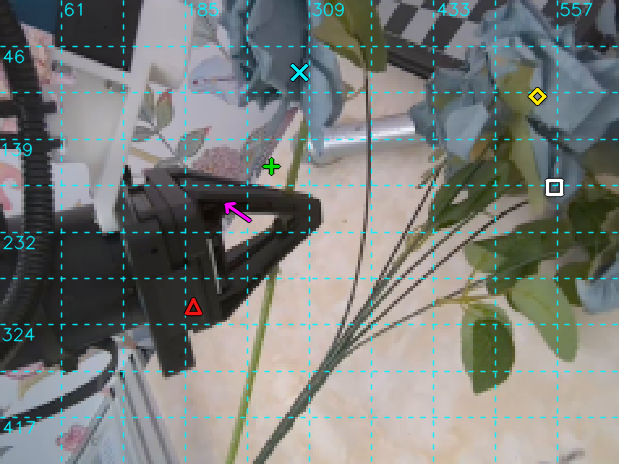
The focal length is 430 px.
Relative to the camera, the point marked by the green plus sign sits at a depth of 630 mm.
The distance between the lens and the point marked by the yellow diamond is 172 mm.
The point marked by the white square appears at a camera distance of 196 mm.
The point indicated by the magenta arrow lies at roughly 208 mm from the camera.
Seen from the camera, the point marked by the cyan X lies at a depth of 185 mm.
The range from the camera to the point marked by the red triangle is 179 mm.
